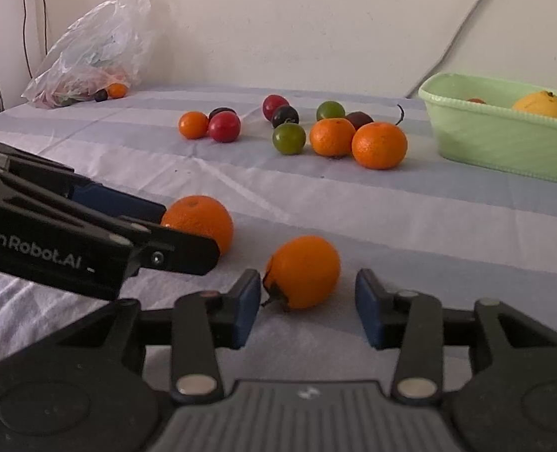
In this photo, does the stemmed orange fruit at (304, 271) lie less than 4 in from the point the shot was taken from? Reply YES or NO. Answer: NO
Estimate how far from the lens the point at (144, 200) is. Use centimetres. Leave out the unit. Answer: 19.5
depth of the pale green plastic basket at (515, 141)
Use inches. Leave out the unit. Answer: 9.0
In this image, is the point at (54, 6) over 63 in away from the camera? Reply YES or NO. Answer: NO
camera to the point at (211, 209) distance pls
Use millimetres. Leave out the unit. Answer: 188
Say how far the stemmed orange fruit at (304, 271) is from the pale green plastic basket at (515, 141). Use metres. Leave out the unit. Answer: 0.201
